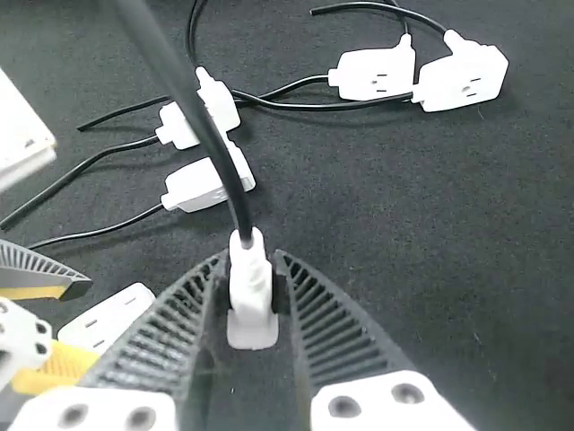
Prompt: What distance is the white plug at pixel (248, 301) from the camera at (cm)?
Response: 11.9

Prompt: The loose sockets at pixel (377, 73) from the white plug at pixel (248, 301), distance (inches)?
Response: 7.9

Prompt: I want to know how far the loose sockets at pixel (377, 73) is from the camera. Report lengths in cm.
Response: 26.7

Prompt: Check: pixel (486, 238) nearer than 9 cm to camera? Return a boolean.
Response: False

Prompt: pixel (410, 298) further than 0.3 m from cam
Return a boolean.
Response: False

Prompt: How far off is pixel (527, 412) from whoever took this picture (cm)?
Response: 17.4

